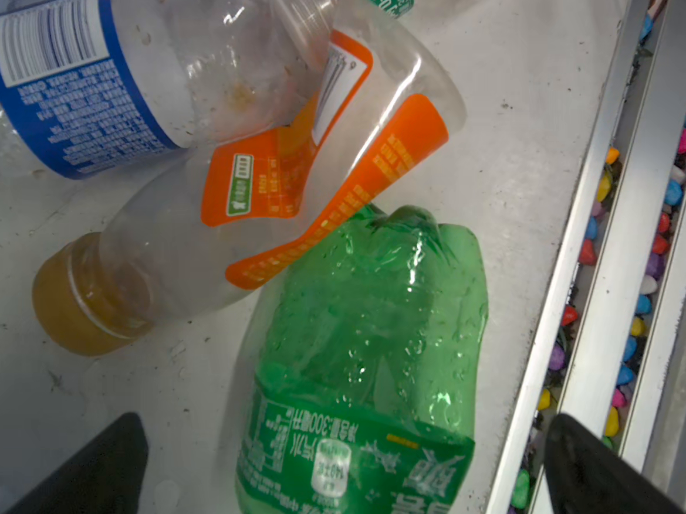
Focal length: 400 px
(1) For someone standing across from the camera and looking straight back at it, is the orange-label bottle at (284, 207) to the left or right of the dark-blue-label bottle at (83, 79)?
Solution: left
(2) The arm nudges the dark-blue-label bottle at (83, 79) directly toward the orange-label bottle at (284, 207). In which image direction does the dark-blue-label bottle at (83, 79) move, right or left?
Solution: right
(3) Which is safer from a crop that removes the bottom part of the photo, the dark-blue-label bottle at (83, 79) or the orange-label bottle at (284, 207)?
Solution: the dark-blue-label bottle
